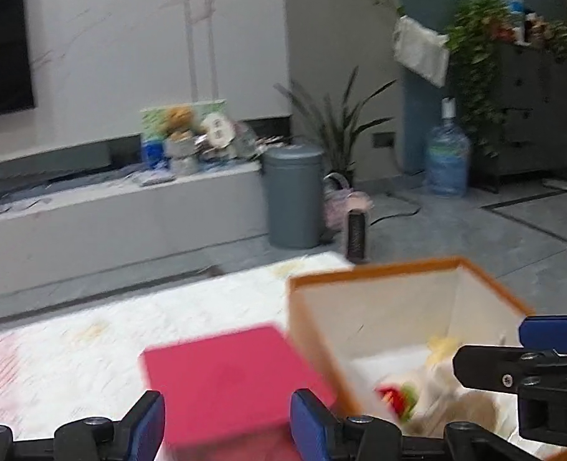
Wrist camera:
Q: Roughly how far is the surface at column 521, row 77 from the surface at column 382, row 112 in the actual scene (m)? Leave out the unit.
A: 0.99
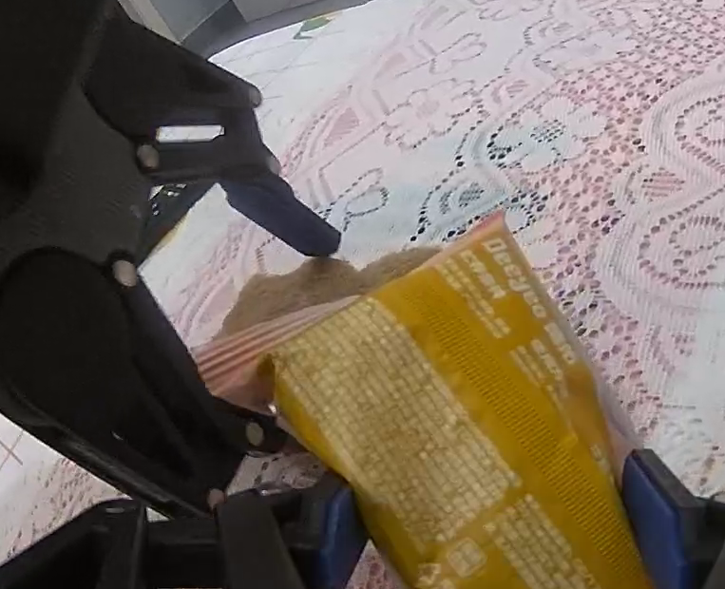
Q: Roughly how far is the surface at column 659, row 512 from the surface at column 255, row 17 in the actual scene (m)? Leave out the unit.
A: 2.62
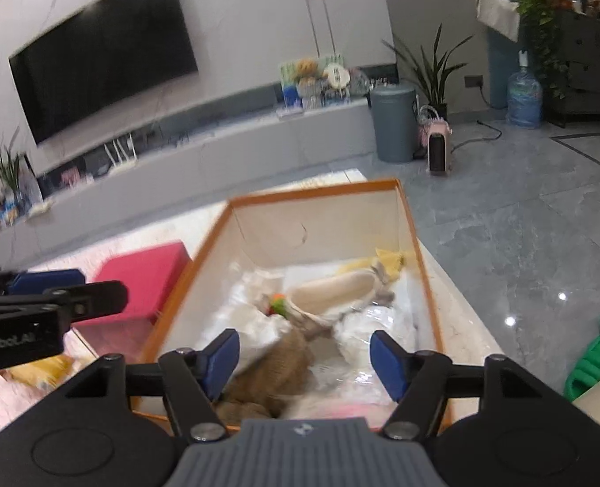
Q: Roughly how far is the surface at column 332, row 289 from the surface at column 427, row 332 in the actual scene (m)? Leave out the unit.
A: 0.10
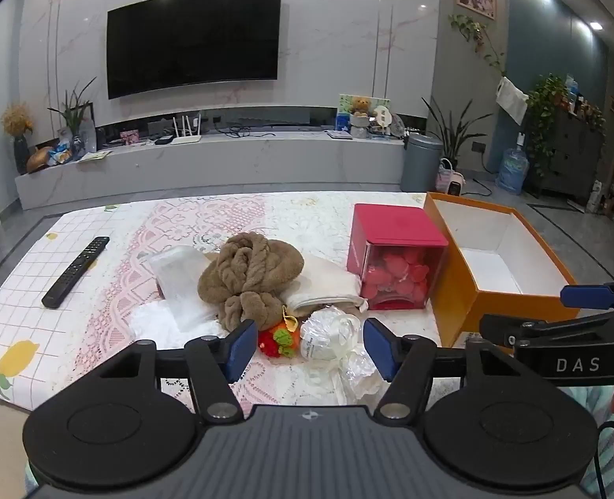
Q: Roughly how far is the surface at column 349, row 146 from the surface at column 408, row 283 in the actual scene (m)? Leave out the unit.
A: 1.59
